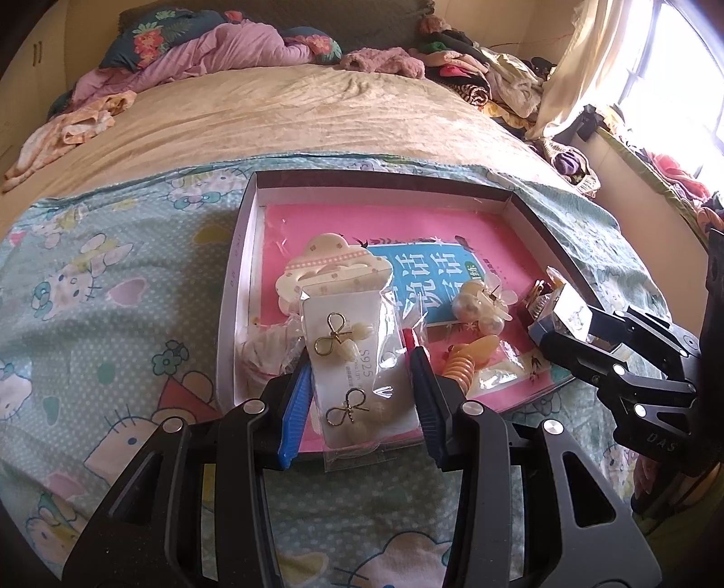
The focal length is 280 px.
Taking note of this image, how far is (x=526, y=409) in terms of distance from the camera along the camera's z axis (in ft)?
0.523

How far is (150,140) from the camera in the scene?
328 mm

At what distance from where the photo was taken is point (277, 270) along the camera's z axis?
0.200 m

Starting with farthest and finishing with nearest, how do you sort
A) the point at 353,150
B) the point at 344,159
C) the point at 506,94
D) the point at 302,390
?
the point at 506,94, the point at 353,150, the point at 344,159, the point at 302,390

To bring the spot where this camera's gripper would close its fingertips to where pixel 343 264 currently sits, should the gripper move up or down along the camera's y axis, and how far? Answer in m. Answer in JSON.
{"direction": "up", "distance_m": 0.050}

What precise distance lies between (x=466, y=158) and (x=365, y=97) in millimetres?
357

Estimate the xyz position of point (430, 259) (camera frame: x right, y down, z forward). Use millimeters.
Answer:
(58, -25, 231)

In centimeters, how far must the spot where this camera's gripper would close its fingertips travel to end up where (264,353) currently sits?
5.0

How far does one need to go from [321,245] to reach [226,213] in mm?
120

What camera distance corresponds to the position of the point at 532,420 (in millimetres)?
154

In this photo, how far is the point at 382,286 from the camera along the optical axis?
176 mm

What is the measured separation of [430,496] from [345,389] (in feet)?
0.293

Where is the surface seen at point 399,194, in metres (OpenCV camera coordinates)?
(0.039, -0.096, 0.271)

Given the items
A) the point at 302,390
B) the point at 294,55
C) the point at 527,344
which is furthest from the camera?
the point at 294,55

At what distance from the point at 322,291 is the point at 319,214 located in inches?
4.42

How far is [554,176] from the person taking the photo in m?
0.540

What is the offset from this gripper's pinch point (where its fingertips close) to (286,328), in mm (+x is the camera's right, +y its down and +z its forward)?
(-39, -14, 9)

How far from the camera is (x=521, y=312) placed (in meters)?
0.200

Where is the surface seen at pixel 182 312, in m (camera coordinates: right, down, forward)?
(-0.120, 0.016, 0.160)

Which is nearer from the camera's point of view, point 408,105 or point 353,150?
point 353,150

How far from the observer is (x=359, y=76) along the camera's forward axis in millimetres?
858

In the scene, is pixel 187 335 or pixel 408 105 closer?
pixel 187 335

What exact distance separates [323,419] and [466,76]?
1.700 m

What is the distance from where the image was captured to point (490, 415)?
7.0 cm

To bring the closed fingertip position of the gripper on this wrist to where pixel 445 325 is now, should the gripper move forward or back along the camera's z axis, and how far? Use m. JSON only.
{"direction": "forward", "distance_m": 0.062}

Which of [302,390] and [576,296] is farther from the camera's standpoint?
[576,296]

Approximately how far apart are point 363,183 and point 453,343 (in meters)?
0.169
